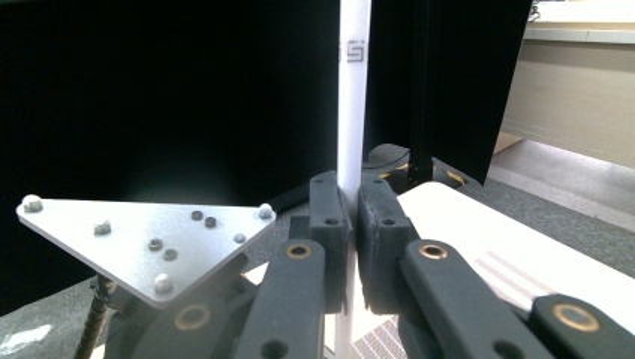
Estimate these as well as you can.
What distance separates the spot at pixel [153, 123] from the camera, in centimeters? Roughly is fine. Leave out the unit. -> 111
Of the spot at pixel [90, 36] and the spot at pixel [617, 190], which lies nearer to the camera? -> spot at pixel [90, 36]
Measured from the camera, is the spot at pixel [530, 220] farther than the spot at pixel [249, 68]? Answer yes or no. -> yes
